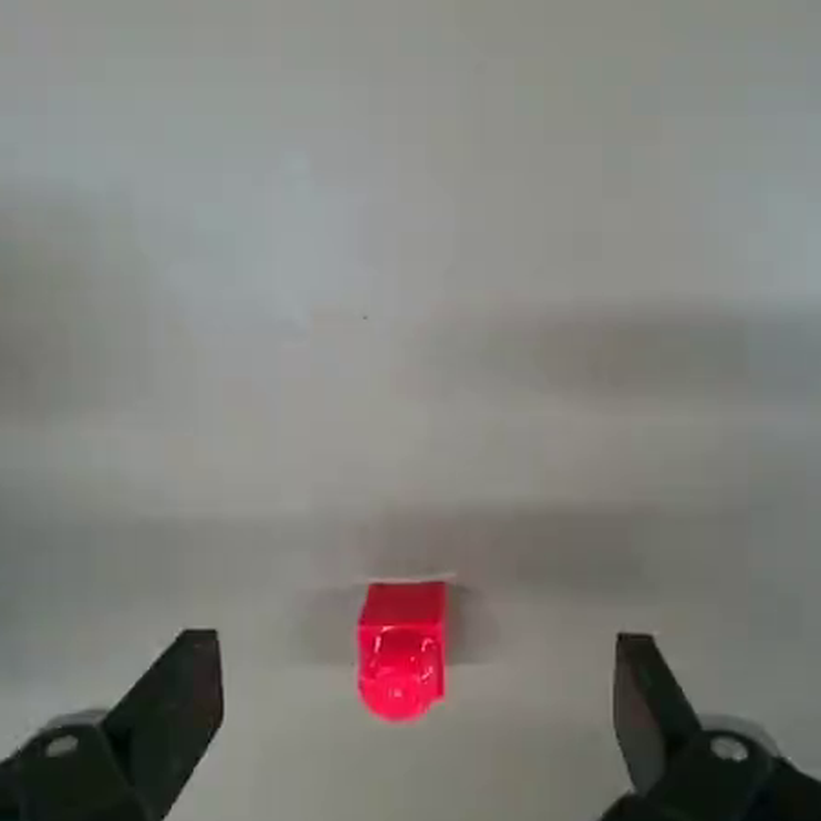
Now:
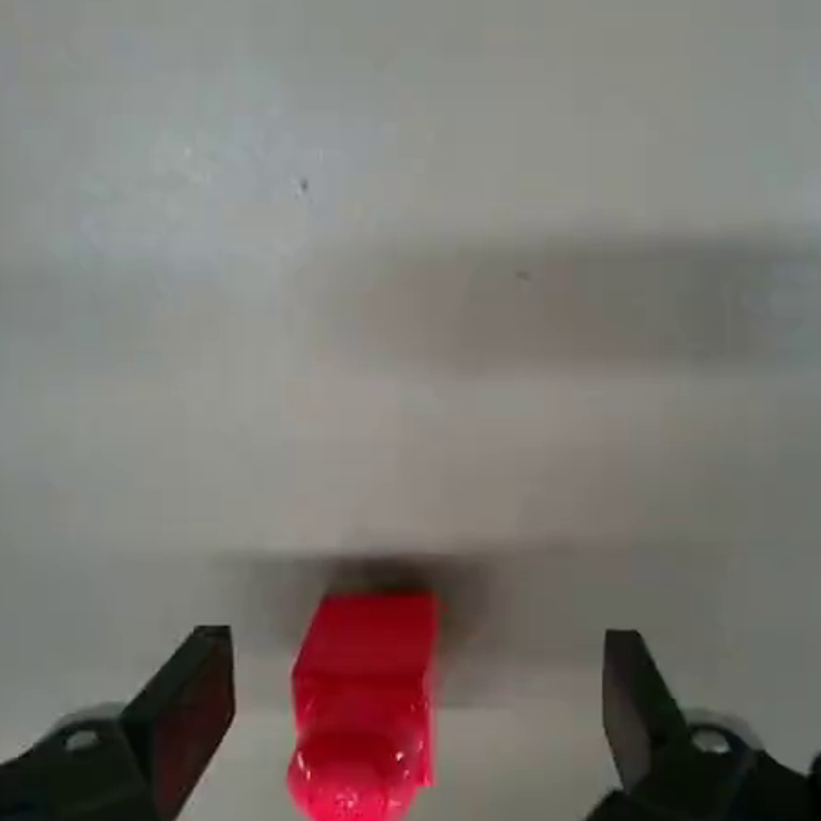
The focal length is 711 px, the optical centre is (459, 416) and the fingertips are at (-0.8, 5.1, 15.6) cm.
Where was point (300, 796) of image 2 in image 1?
[369, 693]
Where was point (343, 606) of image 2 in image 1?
[385, 589]
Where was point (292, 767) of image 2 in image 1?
[363, 677]
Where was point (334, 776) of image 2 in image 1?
[392, 676]
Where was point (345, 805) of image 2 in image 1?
[394, 696]
